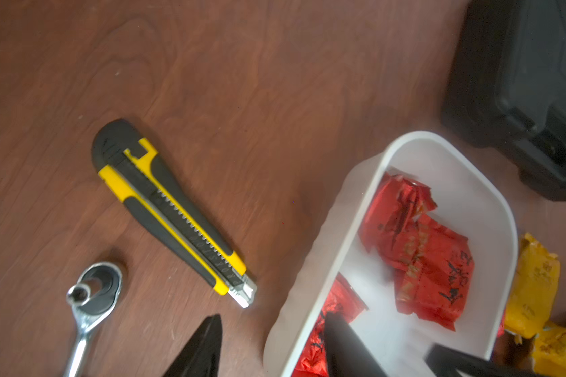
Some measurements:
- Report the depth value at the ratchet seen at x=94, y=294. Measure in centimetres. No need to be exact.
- 15 centimetres
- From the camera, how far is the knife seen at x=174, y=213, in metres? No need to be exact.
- 0.17 metres
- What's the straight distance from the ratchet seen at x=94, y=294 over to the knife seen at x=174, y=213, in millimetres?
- 67 millimetres
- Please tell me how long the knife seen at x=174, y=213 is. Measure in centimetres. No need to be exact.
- 17 centimetres
